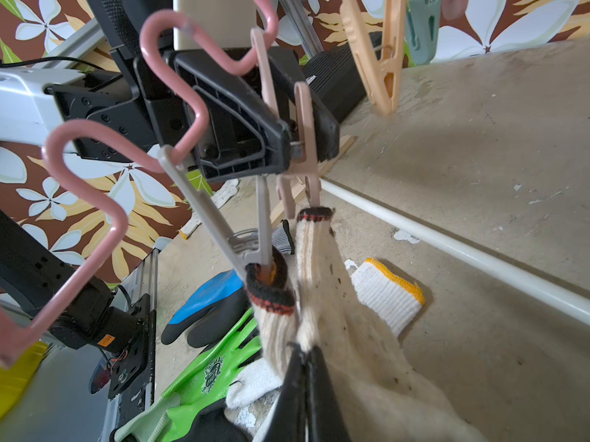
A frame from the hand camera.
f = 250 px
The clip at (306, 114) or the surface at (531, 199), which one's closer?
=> The clip at (306, 114)
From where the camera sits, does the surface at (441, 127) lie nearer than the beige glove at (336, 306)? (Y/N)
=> N
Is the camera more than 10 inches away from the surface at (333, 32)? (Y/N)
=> Y
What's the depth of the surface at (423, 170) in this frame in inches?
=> Roughly 12.5 inches
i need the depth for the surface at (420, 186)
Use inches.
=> Roughly 12.0 inches
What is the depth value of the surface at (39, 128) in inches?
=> Roughly 8.7 inches
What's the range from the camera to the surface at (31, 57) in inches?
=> Roughly 20.6 inches
